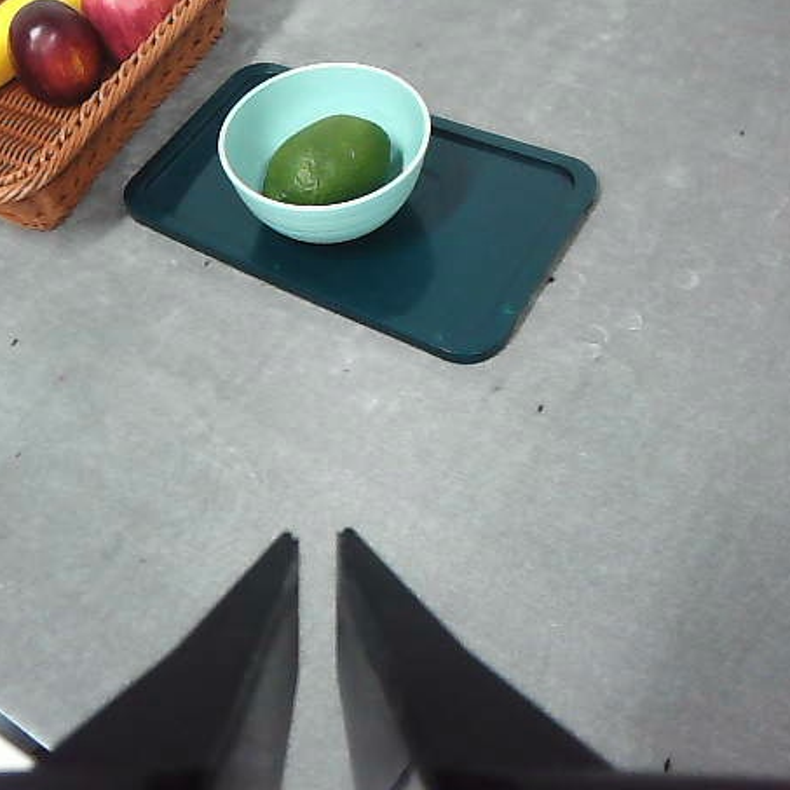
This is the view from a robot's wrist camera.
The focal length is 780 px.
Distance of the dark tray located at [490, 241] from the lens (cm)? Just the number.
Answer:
46.1
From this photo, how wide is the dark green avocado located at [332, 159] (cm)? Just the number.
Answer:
7.0
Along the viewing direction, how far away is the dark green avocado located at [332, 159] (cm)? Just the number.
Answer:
44.2
